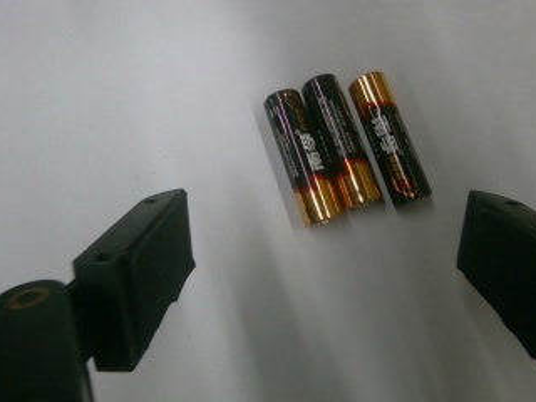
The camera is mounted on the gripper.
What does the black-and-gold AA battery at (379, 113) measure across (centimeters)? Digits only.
1.3
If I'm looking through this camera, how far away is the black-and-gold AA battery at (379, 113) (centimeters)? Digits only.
12.9
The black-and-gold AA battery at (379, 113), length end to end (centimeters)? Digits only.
4.8
